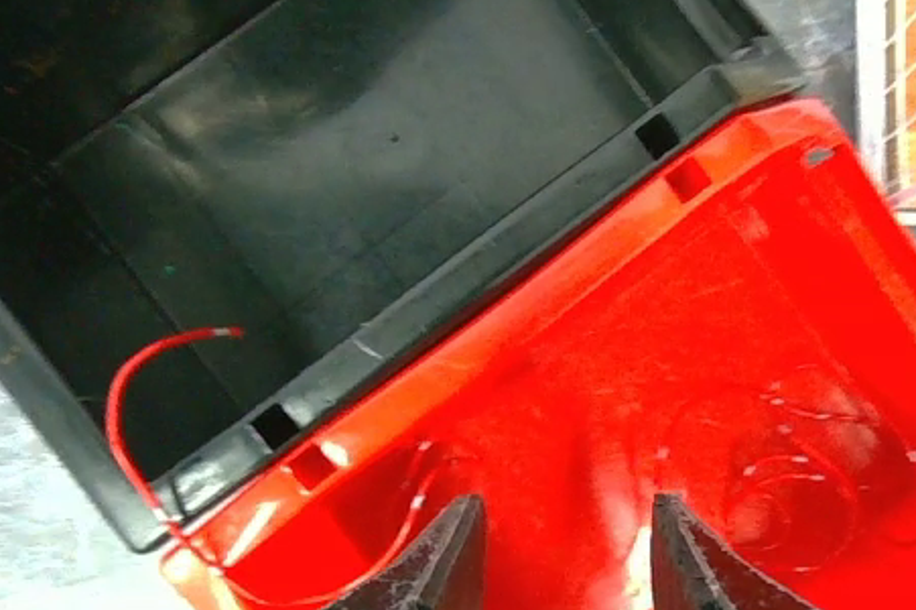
Query: If the red bin seen at 906,340 were slid to the black bin seen at 338,137, which way would it move in the image, down or up? Answer in JSON.
Result: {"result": "up"}
Query: Horizontally in the image, is the red bin seen at 906,340 on the left or the right of the black bin seen at 338,137? Answer in JSON.
Result: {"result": "right"}
